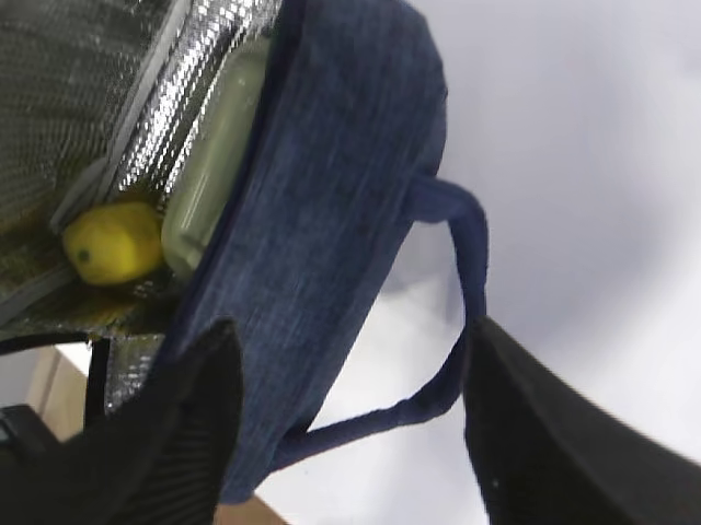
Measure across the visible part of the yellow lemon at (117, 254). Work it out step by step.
Real size ≈ 4.4 cm
Endpoints: (105, 205), (124, 282)
Size in the image = √((124 - 105)² + (282 - 205)²) = 79 px
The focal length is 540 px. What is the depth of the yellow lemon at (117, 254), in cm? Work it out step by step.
Depth = focal length × real size / size in the image = 540 × 4.4 / 79 = 30.1 cm
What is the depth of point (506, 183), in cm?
27.4
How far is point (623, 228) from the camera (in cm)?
24.4
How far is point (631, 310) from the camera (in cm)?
24.1
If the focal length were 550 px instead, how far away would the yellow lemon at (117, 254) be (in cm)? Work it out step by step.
Depth = focal length × real size / size in the image = 550 × 4.4 / 79 = 30.6 cm
